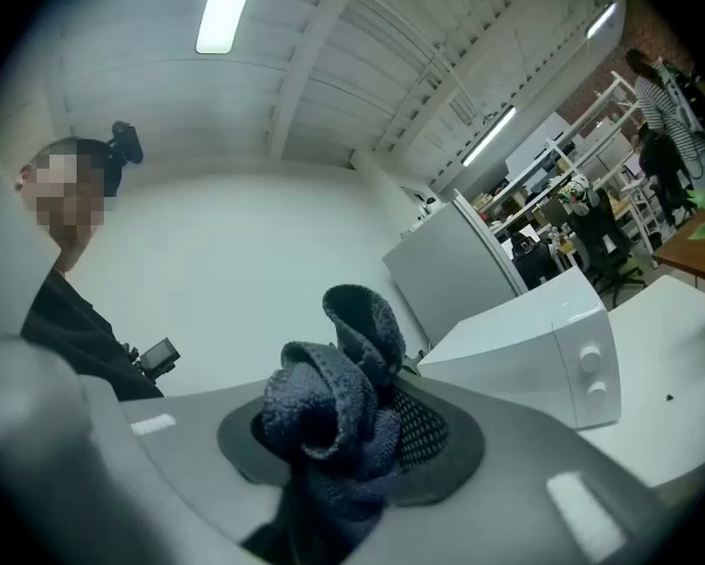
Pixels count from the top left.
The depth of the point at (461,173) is 2859mm.
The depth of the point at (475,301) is 749mm.
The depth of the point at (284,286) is 842mm.
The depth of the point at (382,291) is 1103mm.
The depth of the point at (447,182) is 2932mm.
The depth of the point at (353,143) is 1695mm.
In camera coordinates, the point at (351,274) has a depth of 1067mm.
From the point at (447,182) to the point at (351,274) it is 3218mm.
